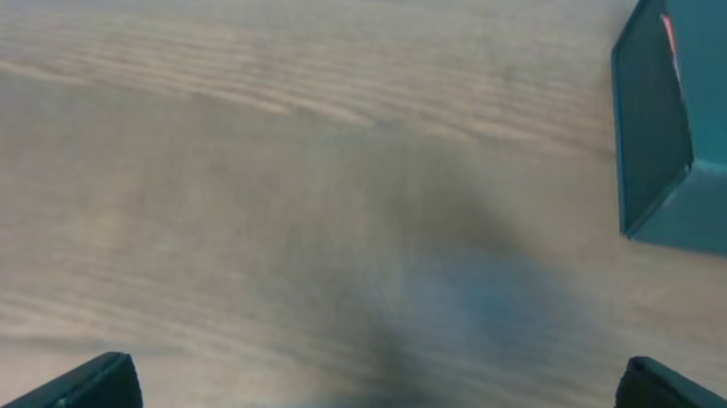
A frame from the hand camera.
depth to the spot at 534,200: 34.7 cm.
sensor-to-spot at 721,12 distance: 32.9 cm.
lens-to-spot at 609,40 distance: 43.5 cm.
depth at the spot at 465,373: 28.6 cm.
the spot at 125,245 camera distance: 32.4 cm.
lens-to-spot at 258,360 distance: 28.8 cm.
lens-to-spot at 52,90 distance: 39.2 cm.
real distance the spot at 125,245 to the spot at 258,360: 11.4 cm.
